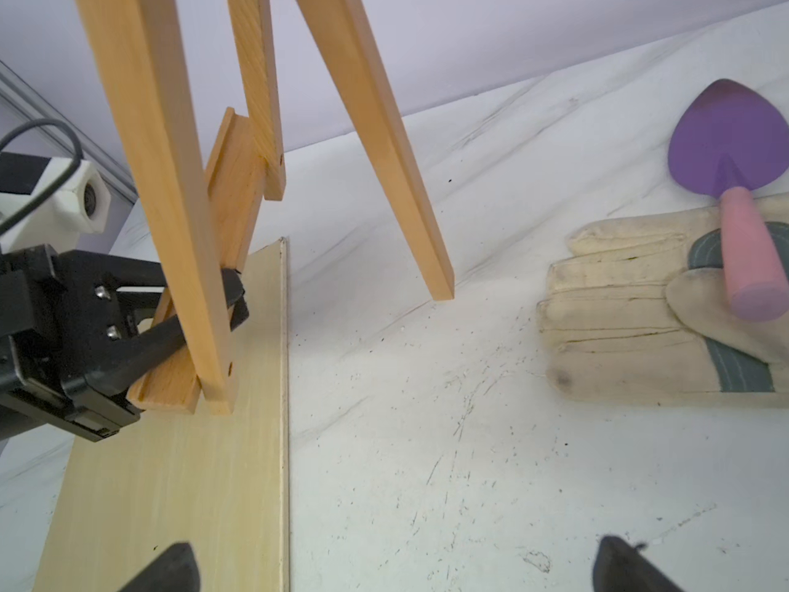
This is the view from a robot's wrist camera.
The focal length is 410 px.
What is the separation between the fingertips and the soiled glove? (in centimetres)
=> 24.5 cm
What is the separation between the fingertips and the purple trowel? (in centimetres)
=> 37.3 cm
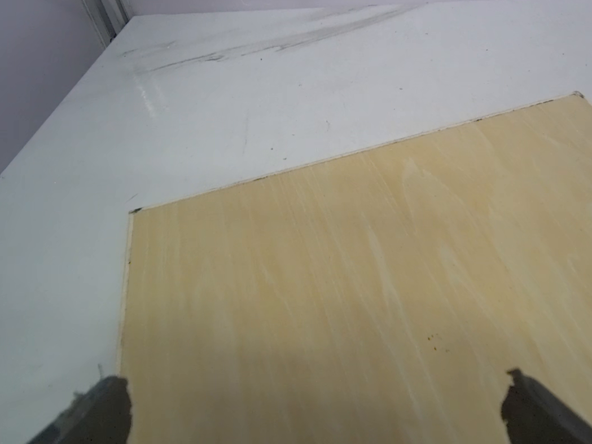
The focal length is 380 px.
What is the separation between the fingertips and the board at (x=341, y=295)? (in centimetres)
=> 9.0 cm
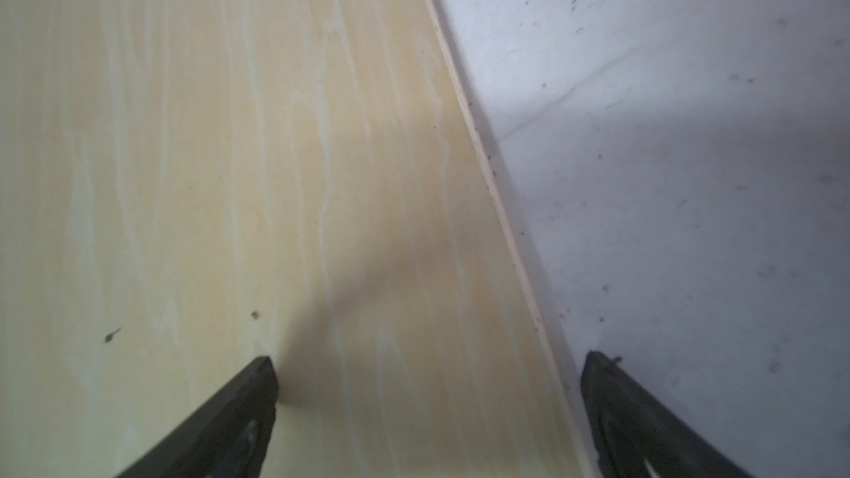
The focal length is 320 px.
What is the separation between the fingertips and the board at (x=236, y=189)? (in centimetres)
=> 8.5 cm
